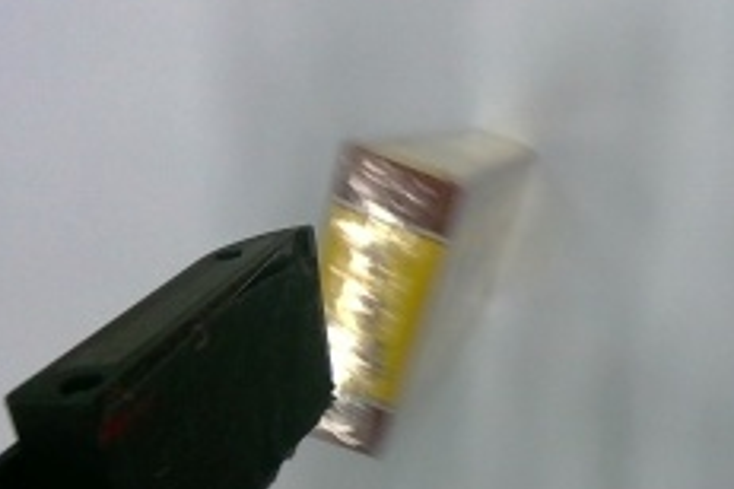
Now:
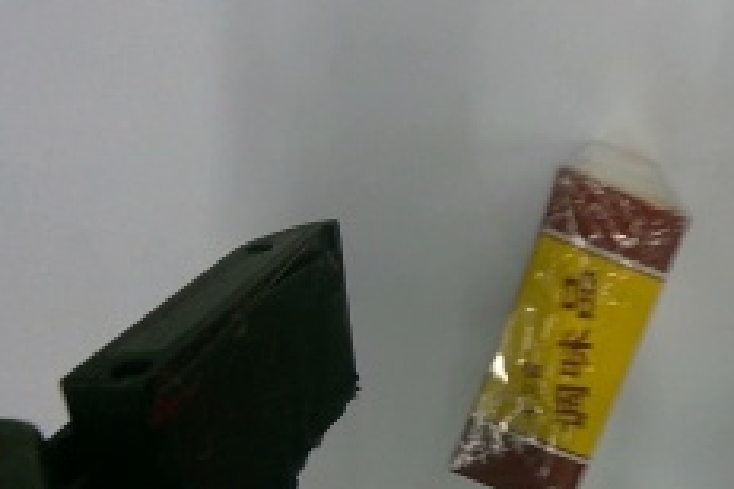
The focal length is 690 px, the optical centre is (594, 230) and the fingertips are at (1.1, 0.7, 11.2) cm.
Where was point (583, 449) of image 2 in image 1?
[385, 397]
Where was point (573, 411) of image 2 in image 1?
[377, 364]
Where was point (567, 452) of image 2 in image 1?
[374, 400]
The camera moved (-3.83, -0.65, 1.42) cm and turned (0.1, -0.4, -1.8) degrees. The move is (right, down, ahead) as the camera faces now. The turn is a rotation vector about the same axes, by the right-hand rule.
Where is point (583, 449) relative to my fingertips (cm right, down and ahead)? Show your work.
Match in image 1: (385, 397)
Lens distortion: small
Corrected for the turn = (385, 397) rotated by (-0.1, 0.4, 1.8) degrees = (385, 391)
Parallax in x = 385 − 583 = -198 px
Pixels from centre = 385 − 594 = -209 px
Depth = (focal length × move right − pixels from centre × move ahead) ÷ parallax = (690 × (-3.83) − (-209) × 1.42) ÷ (-198) = (-2642.7 − (-296.78)) ÷ (-198) = -2345.92 ÷ (-198) = 11.8 cm
Right of the camera = (x − centre x) × depth ÷ focal length = (583 − 594) × 11.8 ÷ 690 = -0.2 cm
Down from the camera = (y − centre y) × depth ÷ focal length = (449 − 230) × 11.8 ÷ 690 = 3.7 cm
Offset = (right, down, depth) − fingertips = (-0.2, 3.7, 11.8) − (1.1, 0.7, 11.2) = (-1.3, 3.0, 0.6) cm
Between the fingers? no
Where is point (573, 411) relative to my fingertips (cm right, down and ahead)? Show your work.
Match in image 1: (377, 364)
Lens distortion: small
Corrected for the turn = (377, 364) rotated by (-0.1, 0.4, 1.8) degrees = (378, 358)
Parallax in x = 378 − 573 = -195 px
Pixels from centre = 378 − 594 = -216 px
Depth = (focal length × move right − pixels from centre × move ahead) ÷ parallax = (690 × (-3.83) − (-216) × 1.42) ÷ (-195) = (-2642.7 − (-306.72)) ÷ (-195) = -2335.98 ÷ (-195) = 12.0 cm
Right of the camera = (x − centre x) × depth ÷ focal length = (573 − 594) × 12.0 ÷ 690 = -0.4 cm
Down from the camera = (y − centre y) × depth ÷ focal length = (411 − 230) × 12.0 ÷ 690 = 3.1 cm
Offset = (right, down, depth) − fingertips = (-0.4, 3.1, 12.0) − (1.1, 0.7, 11.2) = (-1.5, 2.4, 0.8) cm
Between the fingers? no
